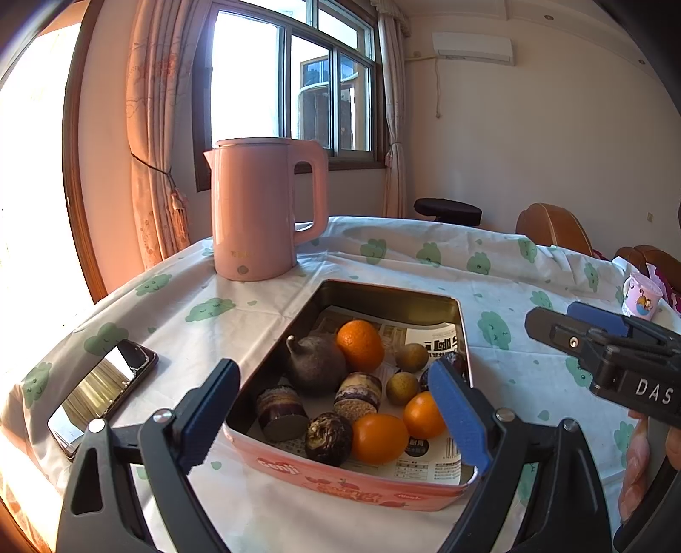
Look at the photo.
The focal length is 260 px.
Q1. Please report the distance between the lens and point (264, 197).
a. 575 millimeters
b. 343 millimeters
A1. b

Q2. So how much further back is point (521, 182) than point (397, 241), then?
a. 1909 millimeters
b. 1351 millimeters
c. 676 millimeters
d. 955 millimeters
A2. b

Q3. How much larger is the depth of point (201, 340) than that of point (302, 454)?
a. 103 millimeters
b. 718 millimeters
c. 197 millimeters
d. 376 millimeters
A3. a

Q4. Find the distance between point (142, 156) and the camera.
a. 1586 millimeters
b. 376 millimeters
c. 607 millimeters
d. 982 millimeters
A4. c

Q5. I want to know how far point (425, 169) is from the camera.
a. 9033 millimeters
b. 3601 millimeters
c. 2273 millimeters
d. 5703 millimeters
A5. c

